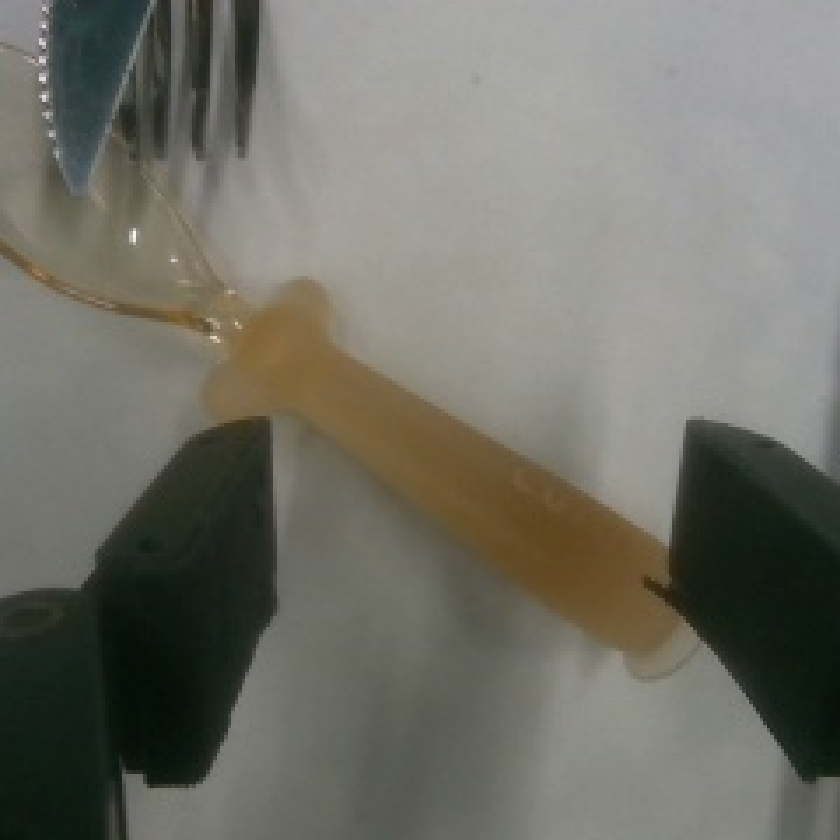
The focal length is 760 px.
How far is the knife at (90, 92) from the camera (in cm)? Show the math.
Physical size ≈ 1.1 cm
Opposite edges: (42, 86), (121, 97)
Size in pixels = √((121 − 42)² + (97 − 86)²) = 80 px
Distance = focal length × physical size / size in pixels = 760 × 1.1 / 80 = 10.5 cm
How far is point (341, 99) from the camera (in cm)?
12.2
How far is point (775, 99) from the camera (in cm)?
13.5
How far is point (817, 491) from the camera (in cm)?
7.6
